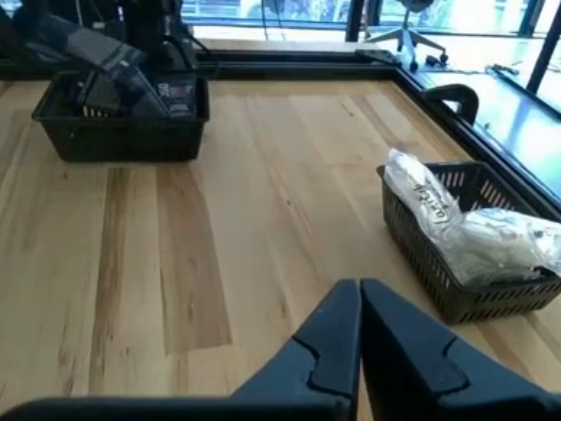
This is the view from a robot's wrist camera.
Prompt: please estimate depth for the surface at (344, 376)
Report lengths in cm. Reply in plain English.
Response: The distance between the lens and the surface at (344, 376) is 6.2 cm.

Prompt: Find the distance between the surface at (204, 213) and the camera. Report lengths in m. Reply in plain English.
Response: In this image, the depth of the surface at (204, 213) is roughly 0.422 m.

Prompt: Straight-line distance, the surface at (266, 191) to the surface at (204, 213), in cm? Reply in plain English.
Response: Going straight from the surface at (266, 191) to the surface at (204, 213) covers 6.7 cm.

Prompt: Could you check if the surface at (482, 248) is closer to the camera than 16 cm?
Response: Nope

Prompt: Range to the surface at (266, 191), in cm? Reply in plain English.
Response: Along the camera's viewing axis, the surface at (266, 191) is 45.7 cm out.

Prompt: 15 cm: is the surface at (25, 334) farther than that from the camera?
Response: Yep

